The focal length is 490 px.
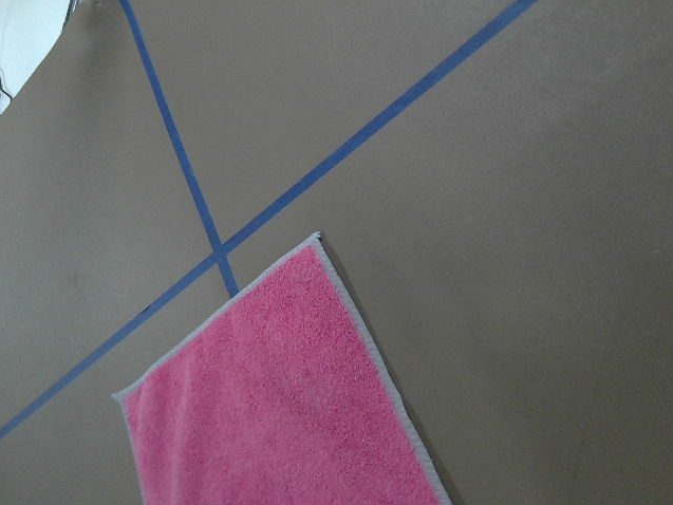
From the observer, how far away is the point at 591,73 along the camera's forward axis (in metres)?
0.268

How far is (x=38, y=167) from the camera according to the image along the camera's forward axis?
57.4 cm

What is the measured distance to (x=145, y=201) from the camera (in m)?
0.456

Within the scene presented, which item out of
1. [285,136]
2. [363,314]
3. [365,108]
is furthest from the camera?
[285,136]

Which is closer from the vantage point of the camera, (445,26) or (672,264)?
(672,264)

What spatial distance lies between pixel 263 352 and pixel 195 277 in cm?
9.9

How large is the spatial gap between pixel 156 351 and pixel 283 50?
0.272 m

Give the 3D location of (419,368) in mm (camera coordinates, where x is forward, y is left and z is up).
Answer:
(290, -50, -69)

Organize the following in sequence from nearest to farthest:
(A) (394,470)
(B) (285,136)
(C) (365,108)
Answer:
(A) (394,470), (C) (365,108), (B) (285,136)

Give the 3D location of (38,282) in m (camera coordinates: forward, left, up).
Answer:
(0.530, 0.325, -0.033)

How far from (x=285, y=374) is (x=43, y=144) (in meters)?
0.448

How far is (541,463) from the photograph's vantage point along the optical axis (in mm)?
248

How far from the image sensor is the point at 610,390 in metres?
0.239

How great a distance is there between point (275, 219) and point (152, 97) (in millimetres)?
214

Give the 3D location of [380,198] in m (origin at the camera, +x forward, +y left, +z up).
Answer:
(0.325, -0.030, 0.036)

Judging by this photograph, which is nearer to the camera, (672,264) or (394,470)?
(672,264)

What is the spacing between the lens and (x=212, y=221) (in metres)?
0.405

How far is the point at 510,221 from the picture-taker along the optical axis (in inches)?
10.93

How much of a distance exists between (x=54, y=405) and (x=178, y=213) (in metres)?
0.235

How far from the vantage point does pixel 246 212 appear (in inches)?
15.20

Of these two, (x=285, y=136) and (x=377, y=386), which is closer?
(x=377, y=386)

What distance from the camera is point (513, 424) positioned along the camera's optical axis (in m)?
0.258

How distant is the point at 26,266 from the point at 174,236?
0.243 m
